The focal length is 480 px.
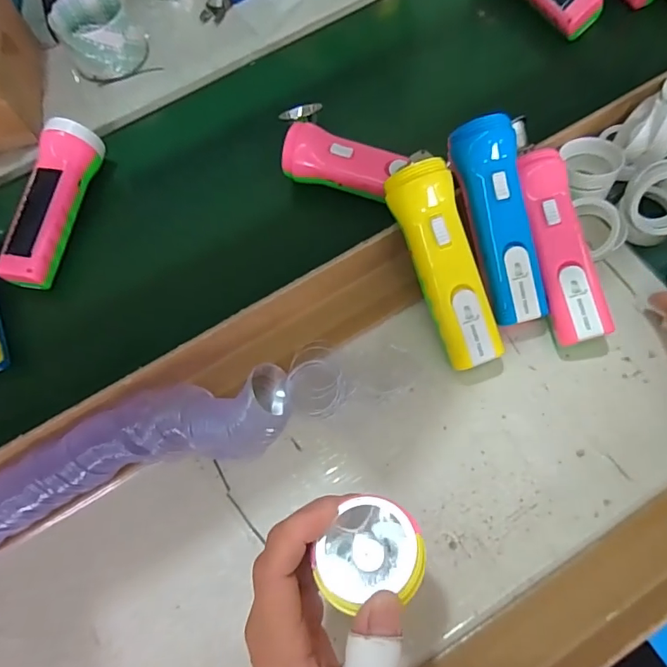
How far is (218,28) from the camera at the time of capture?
1.988 ft

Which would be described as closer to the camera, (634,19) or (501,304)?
(501,304)

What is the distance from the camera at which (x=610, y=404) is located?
0.369 metres

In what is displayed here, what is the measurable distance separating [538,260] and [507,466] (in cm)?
16.5

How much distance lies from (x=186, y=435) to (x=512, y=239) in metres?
0.290

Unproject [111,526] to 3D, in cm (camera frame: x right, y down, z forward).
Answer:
(-16.8, 14.8, 36.2)

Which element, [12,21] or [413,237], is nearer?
[413,237]

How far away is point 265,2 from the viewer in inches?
23.93

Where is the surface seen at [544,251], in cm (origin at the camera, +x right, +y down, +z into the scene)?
(16.9, -6.4, 37.9)

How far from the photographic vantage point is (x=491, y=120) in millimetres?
379

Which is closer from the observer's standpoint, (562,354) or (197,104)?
(562,354)

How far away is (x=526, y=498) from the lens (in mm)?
348

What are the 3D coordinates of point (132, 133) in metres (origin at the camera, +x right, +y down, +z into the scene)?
(-0.215, -0.212, 0.548)

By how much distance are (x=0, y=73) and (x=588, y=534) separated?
0.683 metres

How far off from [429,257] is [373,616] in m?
0.258

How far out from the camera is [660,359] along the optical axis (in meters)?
0.379

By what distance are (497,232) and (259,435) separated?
0.802 feet

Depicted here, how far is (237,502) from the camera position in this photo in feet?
1.203

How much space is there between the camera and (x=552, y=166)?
0.395 metres

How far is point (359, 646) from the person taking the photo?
0.586 ft

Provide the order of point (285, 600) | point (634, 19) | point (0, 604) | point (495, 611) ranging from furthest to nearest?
1. point (634, 19)
2. point (0, 604)
3. point (495, 611)
4. point (285, 600)

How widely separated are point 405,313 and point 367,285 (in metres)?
0.042

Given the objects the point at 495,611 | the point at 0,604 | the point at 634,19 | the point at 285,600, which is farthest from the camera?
the point at 634,19
